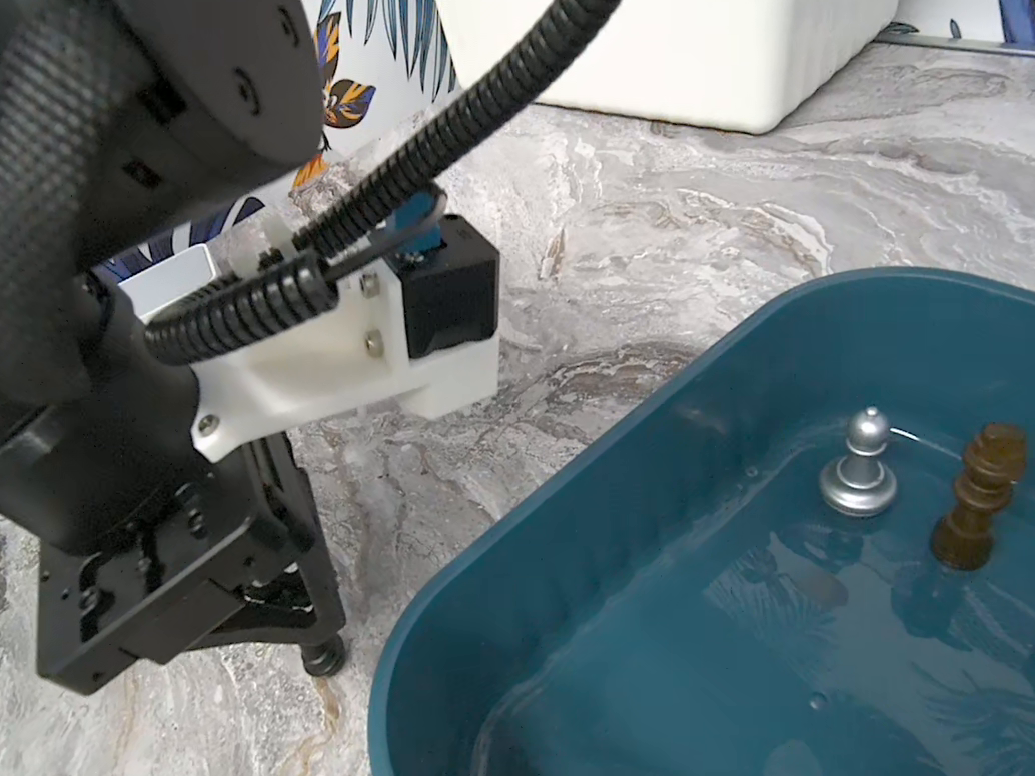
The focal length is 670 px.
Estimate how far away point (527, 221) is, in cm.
45.2
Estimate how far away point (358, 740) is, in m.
0.249
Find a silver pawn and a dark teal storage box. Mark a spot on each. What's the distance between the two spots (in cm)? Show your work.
Silver pawn: at (857, 480), depth ≈ 24.6 cm
Dark teal storage box: at (684, 646), depth ≈ 23.6 cm
Difference across the image ≈ 8.6 cm
Depth difference = 24.6 − 23.6 = 1.0 cm
Total distance = √(difference across the image² + depth difference²) = √(8.6² + 1.0²) = 8.7 cm
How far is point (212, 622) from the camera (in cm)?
15.8
